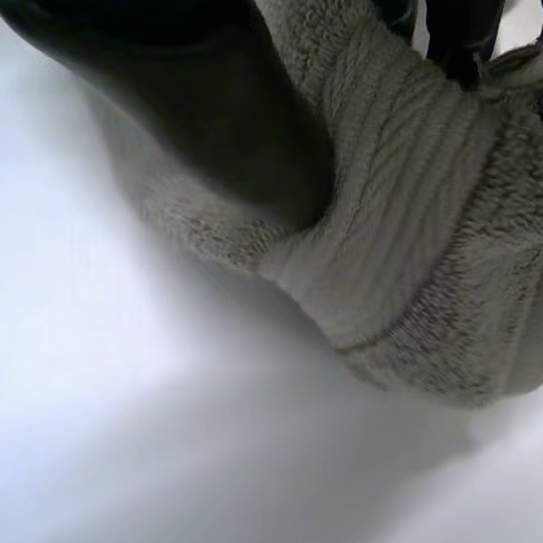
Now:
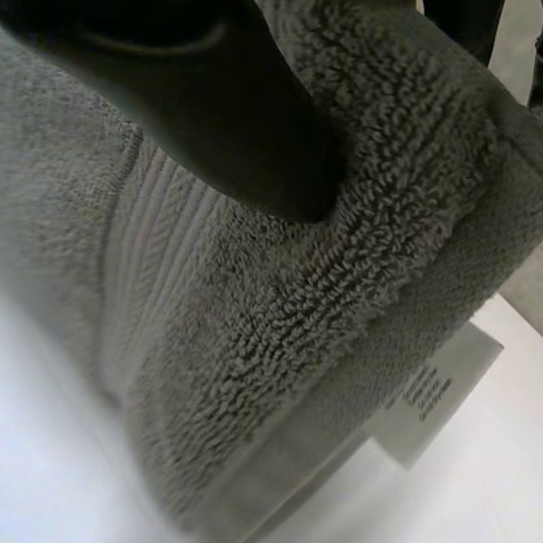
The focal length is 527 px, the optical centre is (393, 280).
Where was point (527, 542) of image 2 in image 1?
out of view
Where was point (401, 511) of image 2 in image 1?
out of view
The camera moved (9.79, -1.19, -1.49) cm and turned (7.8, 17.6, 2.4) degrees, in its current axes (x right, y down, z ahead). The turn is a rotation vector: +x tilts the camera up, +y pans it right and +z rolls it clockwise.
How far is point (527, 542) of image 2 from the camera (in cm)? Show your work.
Same point in image 1: out of view, so can't triangulate
Depth: about 39.1 cm
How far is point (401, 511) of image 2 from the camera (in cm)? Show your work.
Same point in image 1: out of view, so can't triangulate
Depth: about 34.2 cm
